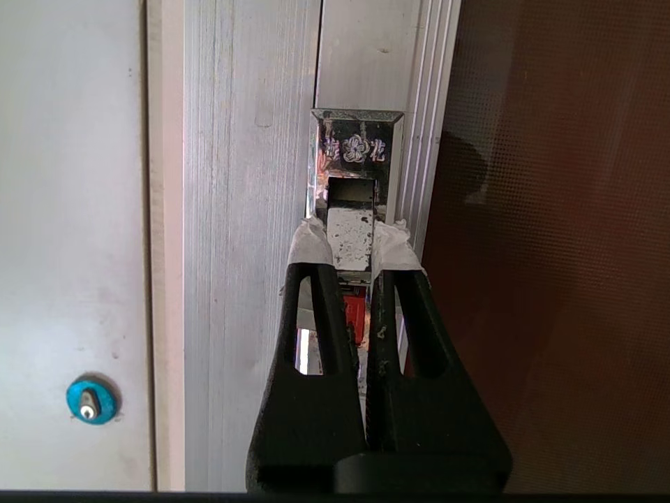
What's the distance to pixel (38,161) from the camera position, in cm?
35.5
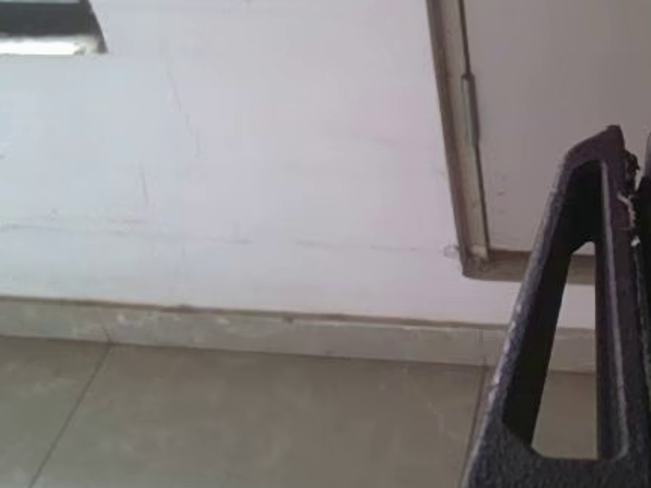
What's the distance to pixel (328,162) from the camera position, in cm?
126.3
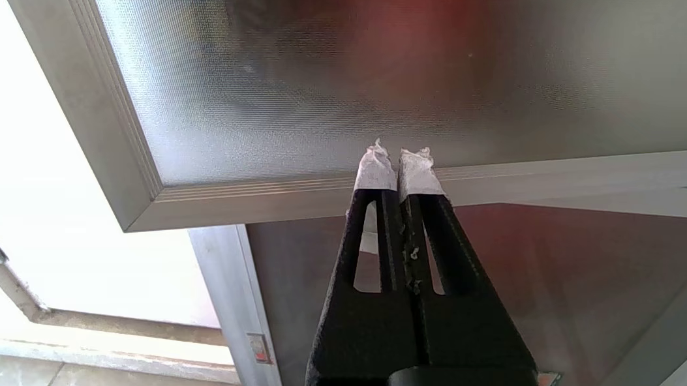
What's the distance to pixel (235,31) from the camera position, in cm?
31.0
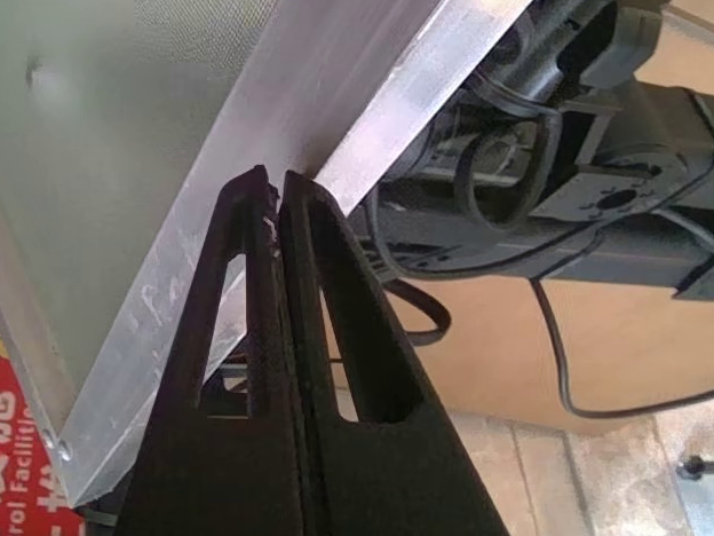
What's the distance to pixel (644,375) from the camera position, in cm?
152.6
